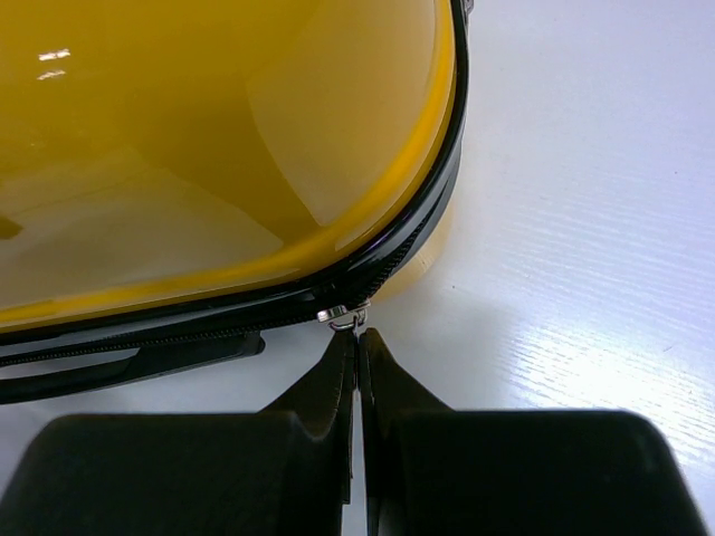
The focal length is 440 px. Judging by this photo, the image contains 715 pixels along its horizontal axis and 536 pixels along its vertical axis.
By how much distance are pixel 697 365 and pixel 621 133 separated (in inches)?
4.80

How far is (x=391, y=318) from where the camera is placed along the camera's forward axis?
0.24 meters

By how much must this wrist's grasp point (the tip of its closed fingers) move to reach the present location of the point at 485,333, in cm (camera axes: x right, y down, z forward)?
(6.5, 1.0, 8.1)

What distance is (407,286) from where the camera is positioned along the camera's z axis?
0.24m

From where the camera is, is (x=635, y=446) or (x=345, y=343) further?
(x=345, y=343)

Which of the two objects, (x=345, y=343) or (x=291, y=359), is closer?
(x=345, y=343)

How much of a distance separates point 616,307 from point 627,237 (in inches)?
1.44

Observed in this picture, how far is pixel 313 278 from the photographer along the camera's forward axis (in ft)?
0.37

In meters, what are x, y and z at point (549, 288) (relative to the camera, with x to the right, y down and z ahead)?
(0.095, 0.008, 0.226)

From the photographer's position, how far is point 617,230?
0.731 ft

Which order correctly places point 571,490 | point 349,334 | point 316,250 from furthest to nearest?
point 349,334
point 316,250
point 571,490

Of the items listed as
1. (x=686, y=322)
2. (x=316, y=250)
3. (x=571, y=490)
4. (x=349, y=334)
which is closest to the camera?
(x=571, y=490)

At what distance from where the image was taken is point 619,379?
0.693ft

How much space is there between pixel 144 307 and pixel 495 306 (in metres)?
0.17

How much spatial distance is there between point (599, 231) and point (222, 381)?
0.736 ft

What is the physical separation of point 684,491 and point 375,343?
9.7cm

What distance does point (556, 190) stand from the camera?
23.3cm

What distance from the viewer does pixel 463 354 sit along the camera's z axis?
9.08 inches

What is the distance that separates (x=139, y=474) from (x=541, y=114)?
0.853 feet

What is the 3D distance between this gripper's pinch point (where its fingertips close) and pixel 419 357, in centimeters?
9.5

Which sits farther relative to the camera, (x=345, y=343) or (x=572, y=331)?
(x=572, y=331)

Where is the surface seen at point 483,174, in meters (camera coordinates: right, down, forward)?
(0.065, -0.055, 0.244)

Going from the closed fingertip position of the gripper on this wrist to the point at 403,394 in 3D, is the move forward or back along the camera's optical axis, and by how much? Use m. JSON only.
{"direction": "back", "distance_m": 0.060}

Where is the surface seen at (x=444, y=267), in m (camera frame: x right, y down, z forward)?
(0.043, -0.003, 0.241)

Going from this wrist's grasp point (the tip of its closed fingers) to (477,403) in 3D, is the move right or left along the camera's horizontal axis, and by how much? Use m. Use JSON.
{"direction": "right", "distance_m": 0.060}

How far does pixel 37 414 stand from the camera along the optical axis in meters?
0.29

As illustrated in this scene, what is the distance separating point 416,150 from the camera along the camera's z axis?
0.353 ft
